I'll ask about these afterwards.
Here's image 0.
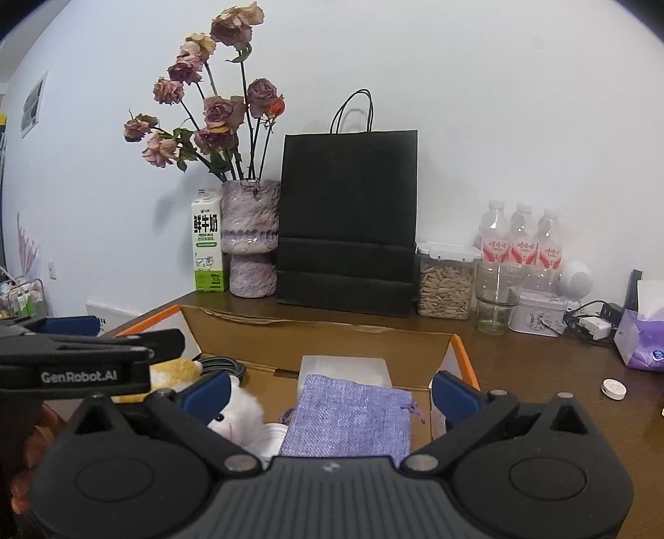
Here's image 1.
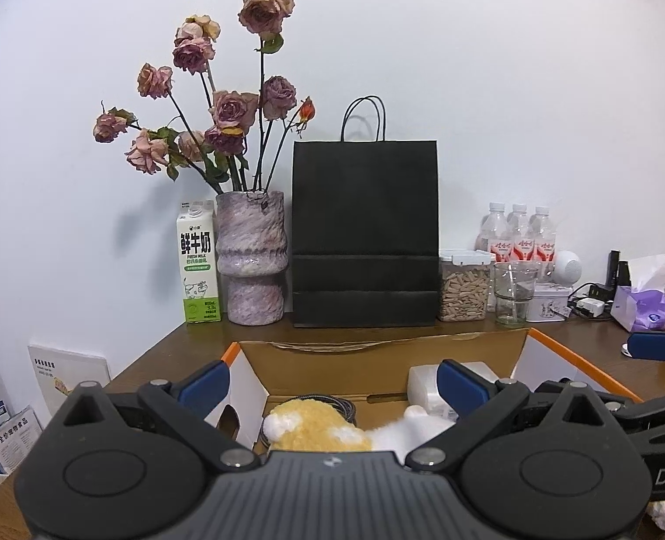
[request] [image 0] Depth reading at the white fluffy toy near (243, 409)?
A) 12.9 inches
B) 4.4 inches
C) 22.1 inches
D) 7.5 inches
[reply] D
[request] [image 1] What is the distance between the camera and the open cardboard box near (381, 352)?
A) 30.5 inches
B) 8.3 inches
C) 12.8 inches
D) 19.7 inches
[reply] C
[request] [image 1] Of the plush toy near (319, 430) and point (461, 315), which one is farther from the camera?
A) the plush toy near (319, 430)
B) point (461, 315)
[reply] B
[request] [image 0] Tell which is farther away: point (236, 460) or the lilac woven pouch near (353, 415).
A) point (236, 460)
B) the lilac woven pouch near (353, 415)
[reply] B
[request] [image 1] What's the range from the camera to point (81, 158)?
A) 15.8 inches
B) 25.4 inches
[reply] B
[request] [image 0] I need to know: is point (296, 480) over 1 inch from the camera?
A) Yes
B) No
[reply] A
